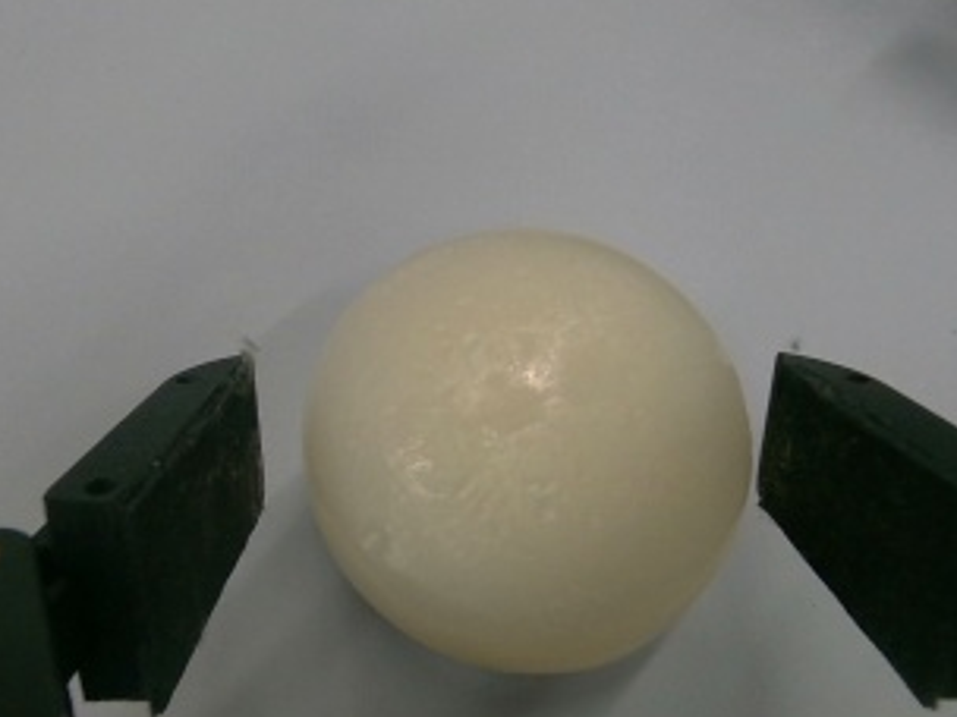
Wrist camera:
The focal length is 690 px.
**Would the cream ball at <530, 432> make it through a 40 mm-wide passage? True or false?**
False

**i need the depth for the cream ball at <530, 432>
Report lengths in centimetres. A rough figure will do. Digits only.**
9

